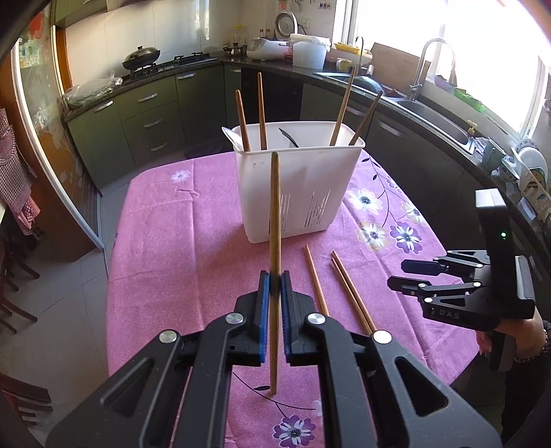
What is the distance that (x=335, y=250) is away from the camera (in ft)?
1.016

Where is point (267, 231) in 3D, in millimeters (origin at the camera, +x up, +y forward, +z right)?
(-8, 292, -8)

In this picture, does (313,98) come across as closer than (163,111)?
Yes

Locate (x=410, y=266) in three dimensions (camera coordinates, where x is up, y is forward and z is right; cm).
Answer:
(-5.1, 22.4, 17.3)

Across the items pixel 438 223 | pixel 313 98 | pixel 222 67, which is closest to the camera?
pixel 438 223

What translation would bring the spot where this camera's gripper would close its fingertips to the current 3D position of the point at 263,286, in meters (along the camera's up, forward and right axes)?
(0.004, -0.027, -0.005)

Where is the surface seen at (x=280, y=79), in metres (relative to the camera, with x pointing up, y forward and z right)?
(0.795, 0.950, 0.039)

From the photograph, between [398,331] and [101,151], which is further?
[101,151]

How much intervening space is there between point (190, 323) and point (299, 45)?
53.03 inches

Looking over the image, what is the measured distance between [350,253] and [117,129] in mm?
1668

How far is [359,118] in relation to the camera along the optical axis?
0.730m

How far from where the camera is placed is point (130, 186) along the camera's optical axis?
0.387m

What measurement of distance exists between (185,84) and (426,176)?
1.625m

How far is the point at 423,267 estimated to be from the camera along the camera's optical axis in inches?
8.26

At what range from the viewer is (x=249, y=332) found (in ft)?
0.247

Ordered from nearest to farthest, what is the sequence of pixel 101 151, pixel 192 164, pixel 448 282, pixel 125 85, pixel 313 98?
pixel 448 282
pixel 192 164
pixel 313 98
pixel 125 85
pixel 101 151

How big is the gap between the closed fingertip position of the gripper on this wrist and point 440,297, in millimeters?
159

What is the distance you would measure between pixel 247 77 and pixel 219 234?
4.301 feet

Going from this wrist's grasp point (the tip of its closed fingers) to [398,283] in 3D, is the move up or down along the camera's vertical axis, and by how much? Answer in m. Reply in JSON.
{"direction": "down", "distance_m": 0.031}

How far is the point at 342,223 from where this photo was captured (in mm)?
344

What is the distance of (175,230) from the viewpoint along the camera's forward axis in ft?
1.049

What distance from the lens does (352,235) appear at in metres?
0.330

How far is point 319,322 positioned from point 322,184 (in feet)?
0.628

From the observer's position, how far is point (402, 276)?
0.923ft

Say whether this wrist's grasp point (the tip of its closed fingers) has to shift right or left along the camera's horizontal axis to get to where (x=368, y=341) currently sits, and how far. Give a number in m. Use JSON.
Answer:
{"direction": "right", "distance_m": 0.037}

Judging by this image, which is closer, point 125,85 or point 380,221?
point 380,221

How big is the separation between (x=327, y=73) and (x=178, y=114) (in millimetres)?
1152
